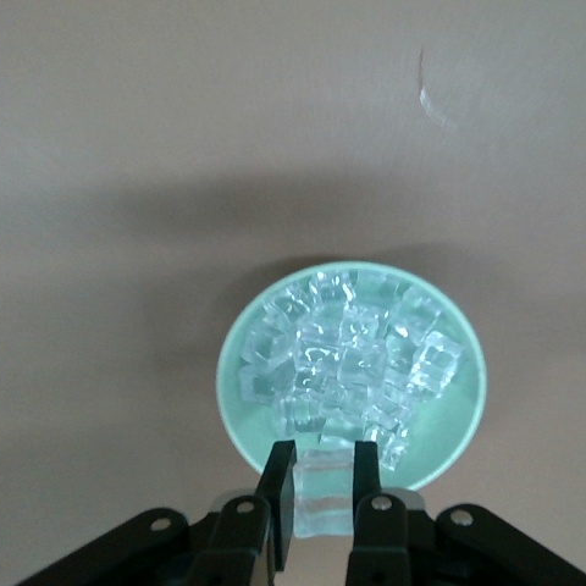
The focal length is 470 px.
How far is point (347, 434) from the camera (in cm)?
26.6
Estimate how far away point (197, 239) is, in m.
0.266
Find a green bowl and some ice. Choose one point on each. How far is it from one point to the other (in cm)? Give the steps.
Green bowl: at (443, 426), depth ≈ 25.3 cm
Ice: at (267, 347), depth ≈ 24.5 cm
Gap in the image plane ≈ 10.2 cm
Depth gap = 25.3 − 24.5 = 0.8 cm
Distance = √(gap in the image plane² + depth gap²) = √(10.2² + 0.8²) = 10.2 cm
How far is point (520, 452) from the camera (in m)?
0.308
